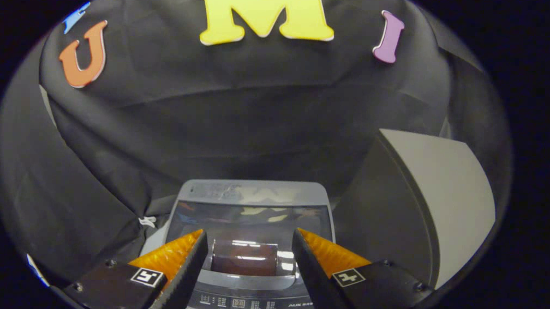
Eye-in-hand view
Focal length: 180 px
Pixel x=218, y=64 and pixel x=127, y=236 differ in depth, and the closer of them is pixel x=218, y=64.
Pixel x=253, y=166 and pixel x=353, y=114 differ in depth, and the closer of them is pixel x=353, y=114.
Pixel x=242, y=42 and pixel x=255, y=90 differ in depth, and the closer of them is pixel x=242, y=42.
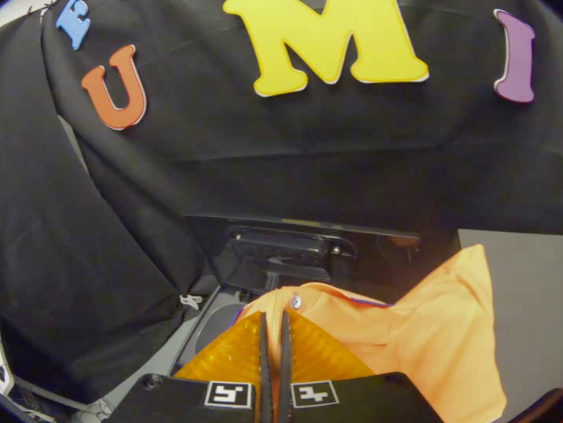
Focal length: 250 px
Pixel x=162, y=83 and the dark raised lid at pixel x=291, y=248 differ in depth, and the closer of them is the dark raised lid at pixel x=291, y=248.
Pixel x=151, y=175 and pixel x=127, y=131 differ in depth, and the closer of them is pixel x=127, y=131.
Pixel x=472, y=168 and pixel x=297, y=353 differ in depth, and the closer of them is pixel x=297, y=353.
